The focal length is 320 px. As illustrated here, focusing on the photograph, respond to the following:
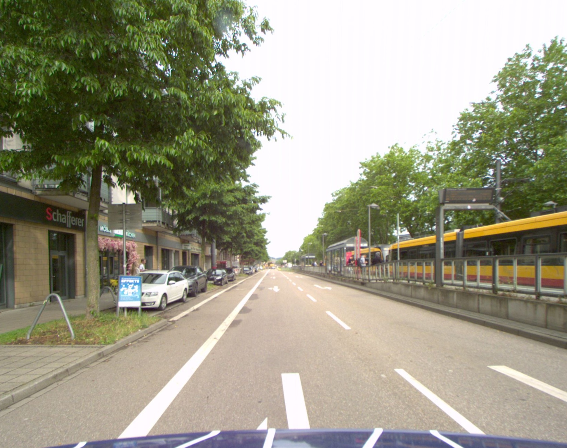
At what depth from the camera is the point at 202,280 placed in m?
17.8

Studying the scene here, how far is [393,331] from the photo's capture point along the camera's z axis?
7480 mm

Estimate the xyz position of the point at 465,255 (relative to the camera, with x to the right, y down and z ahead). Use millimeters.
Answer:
(10473, 1946, 18574)

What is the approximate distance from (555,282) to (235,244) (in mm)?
29997

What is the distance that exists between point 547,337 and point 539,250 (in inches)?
528

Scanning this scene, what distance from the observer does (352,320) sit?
29.9ft

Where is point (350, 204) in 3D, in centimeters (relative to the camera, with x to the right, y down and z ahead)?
(1190, -320, 5834)

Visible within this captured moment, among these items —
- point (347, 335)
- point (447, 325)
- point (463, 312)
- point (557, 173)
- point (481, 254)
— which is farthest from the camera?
point (557, 173)

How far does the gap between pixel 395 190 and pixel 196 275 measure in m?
33.1

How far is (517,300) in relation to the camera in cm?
698

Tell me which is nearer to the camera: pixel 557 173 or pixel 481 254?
pixel 481 254

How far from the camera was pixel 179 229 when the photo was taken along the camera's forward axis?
25310 mm

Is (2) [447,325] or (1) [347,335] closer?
(1) [347,335]

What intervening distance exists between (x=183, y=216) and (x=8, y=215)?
12.6 metres

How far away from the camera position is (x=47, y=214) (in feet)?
39.7

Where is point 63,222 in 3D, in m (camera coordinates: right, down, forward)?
(-9.26, -0.04, 13.07)

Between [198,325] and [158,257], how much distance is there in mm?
16632

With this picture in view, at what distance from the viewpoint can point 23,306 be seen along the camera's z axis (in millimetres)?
10665

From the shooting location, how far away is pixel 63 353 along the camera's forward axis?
18.2ft

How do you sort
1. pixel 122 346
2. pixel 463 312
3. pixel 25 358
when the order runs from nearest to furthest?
pixel 25 358 < pixel 122 346 < pixel 463 312

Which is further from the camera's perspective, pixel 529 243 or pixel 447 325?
pixel 529 243

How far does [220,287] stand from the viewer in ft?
78.9

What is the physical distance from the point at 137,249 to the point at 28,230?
9.15m
